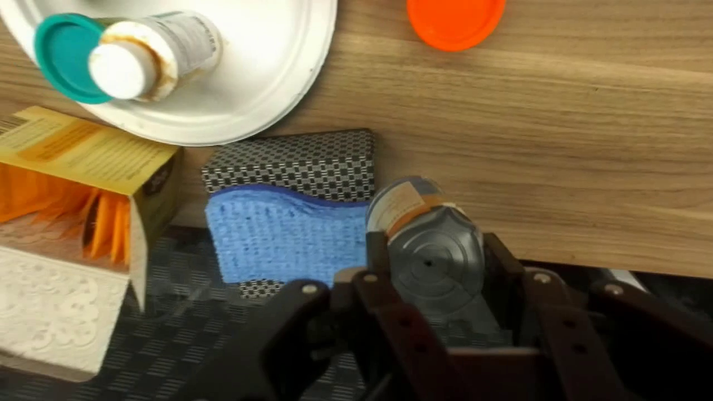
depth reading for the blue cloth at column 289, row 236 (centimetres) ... 26.2
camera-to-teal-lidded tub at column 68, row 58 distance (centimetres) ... 24.2
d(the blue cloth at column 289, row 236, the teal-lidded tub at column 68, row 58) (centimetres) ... 16.8
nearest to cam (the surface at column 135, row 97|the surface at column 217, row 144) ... surface at column 135, row 97
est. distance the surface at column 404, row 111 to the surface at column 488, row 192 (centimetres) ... 9.9
